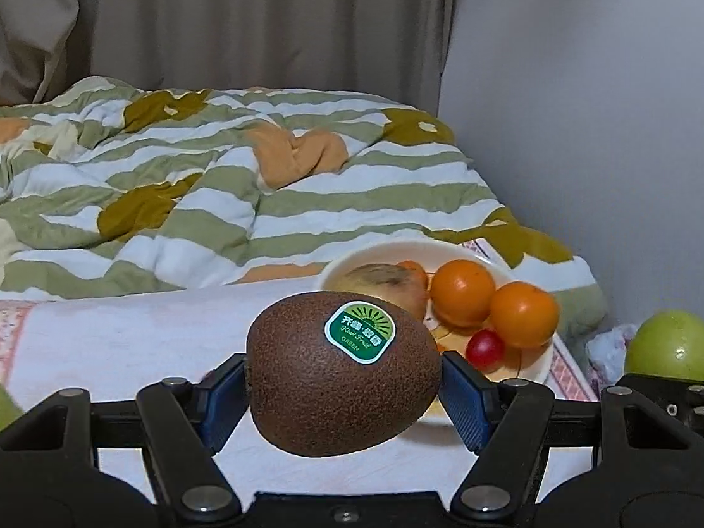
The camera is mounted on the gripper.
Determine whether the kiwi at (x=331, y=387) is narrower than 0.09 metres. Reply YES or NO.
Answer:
YES
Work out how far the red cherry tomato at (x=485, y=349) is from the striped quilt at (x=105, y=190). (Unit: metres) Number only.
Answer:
0.733
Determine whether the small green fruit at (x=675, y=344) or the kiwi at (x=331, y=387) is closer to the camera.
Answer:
kiwi
